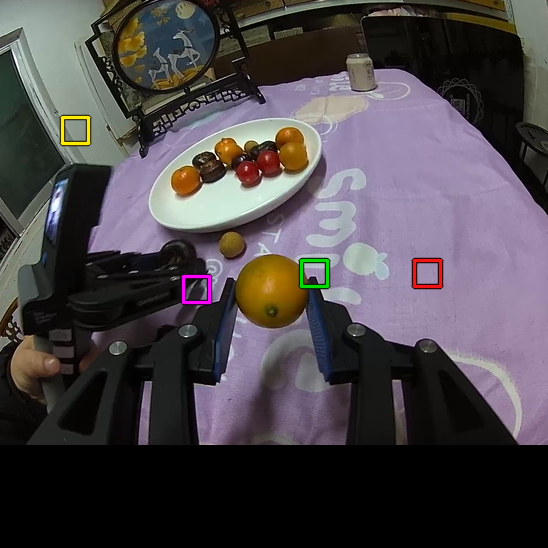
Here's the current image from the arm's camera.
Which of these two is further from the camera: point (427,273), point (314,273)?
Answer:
point (314,273)
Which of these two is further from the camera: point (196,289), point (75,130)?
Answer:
point (75,130)
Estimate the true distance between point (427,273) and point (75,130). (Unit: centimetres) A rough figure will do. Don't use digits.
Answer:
one hundred sixty-eight centimetres
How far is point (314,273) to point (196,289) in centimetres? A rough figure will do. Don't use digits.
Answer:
twelve centimetres
